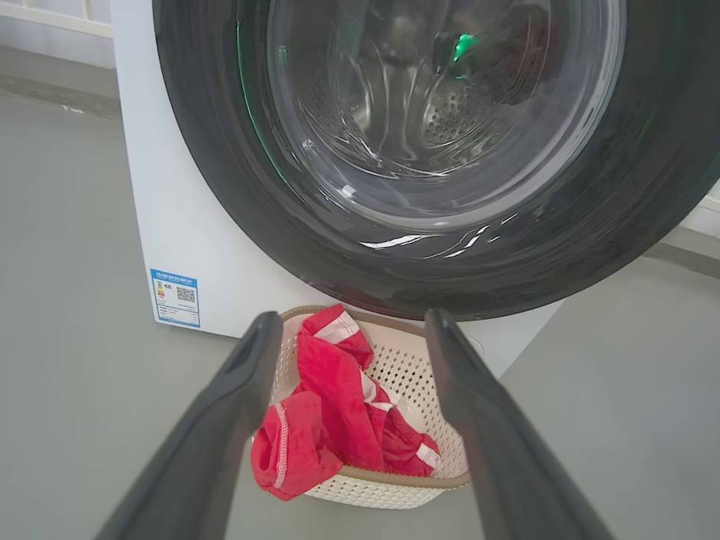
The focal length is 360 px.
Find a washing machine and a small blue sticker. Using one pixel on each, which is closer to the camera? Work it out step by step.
Washing machine: pixel (407, 156), depth ≈ 42.9 cm
Small blue sticker: pixel (174, 287), depth ≈ 56.0 cm
Depths: 42.9 < 56.0
Closer: washing machine
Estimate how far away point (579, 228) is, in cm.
38.8
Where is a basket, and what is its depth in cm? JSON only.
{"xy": [364, 488], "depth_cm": 40.6}
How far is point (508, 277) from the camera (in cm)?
42.8
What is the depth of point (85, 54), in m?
1.18
